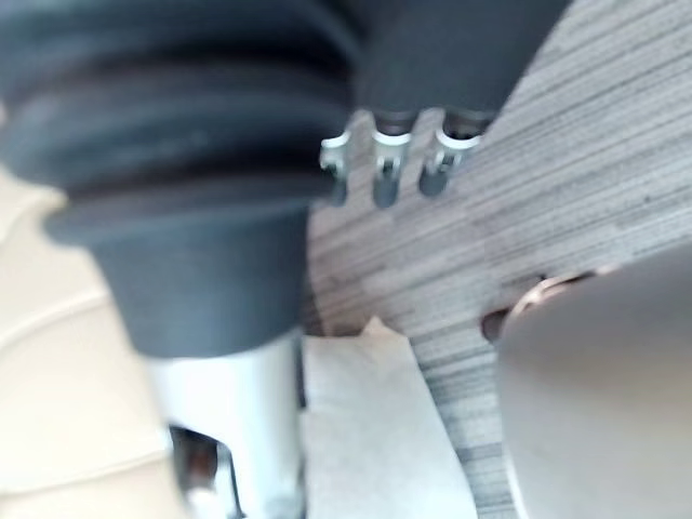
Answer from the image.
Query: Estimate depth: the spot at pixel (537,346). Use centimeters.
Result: Approx. 17.7 cm.
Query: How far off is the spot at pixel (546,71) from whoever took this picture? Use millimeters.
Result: Approx. 590 mm.
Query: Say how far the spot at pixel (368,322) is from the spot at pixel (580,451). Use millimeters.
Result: Approx. 501 mm.
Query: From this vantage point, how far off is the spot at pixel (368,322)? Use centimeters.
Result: Approx. 63.6 cm.
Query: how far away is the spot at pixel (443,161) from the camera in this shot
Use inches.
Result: Approx. 5.3 in.
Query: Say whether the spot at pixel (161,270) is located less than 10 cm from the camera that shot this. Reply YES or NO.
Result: YES.
